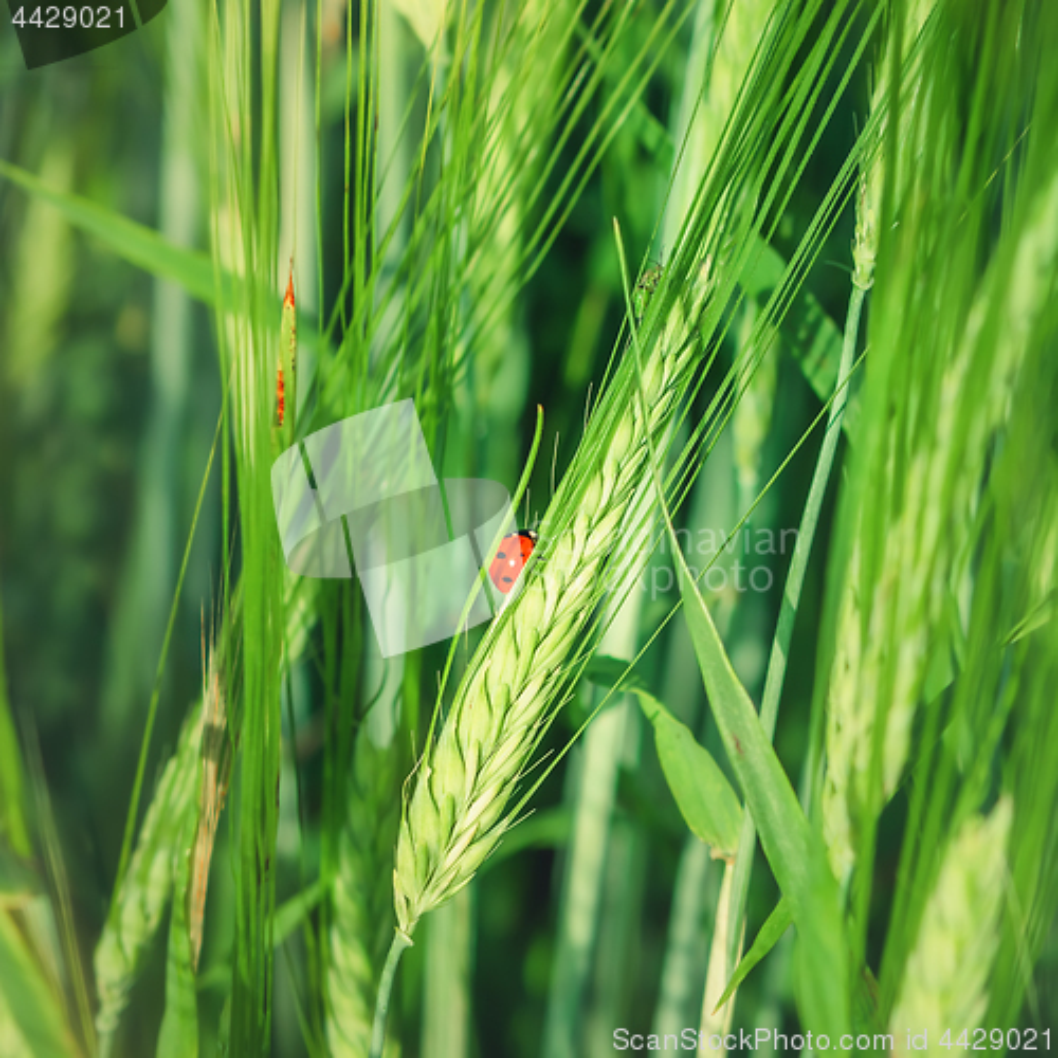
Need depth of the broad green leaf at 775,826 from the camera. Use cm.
9.0
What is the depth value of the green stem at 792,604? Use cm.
10.1
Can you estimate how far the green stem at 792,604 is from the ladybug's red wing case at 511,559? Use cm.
3.3
